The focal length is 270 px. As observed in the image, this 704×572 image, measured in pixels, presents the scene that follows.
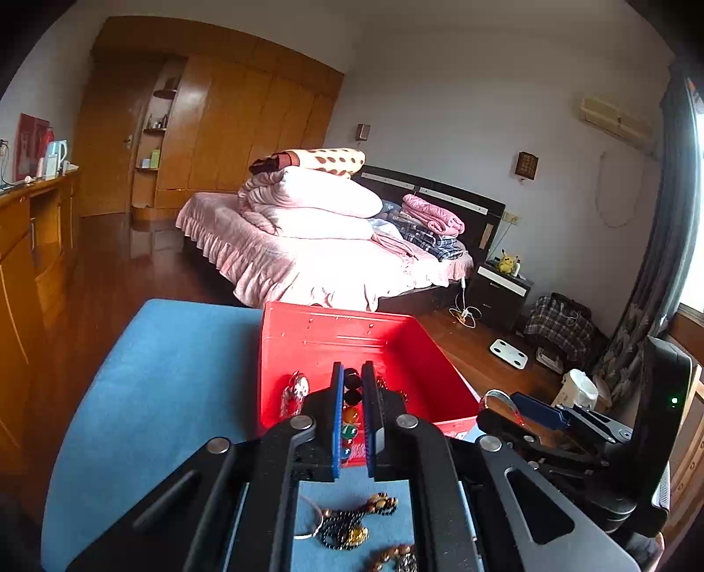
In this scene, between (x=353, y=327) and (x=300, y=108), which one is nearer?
(x=353, y=327)

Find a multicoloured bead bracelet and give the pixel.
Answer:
(351,414)

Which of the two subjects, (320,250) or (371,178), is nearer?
(320,250)

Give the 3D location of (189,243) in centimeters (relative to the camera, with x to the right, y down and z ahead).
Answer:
(-145.5, -49.8, 207.2)

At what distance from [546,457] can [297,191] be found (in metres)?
1.142

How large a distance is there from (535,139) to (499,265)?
52.85 inches

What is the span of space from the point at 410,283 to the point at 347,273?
21.79 inches

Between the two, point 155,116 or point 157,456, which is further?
point 155,116

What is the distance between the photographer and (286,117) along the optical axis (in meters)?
2.934

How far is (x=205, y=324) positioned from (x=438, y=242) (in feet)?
5.403

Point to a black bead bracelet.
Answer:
(352, 524)

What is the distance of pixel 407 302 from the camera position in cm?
162.1

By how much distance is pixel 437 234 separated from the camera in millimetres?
1746

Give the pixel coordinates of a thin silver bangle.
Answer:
(308, 519)

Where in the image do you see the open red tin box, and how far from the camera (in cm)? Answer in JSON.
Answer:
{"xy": [308, 335], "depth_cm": 42.2}

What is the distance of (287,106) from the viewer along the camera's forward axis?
284.2cm

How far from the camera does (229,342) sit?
0.370 meters

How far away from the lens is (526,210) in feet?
6.588

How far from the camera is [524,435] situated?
0.440ft

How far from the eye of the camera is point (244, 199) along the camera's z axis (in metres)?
1.283

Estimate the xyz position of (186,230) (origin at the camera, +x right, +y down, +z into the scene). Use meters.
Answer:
(-1.261, -0.529, 1.740)
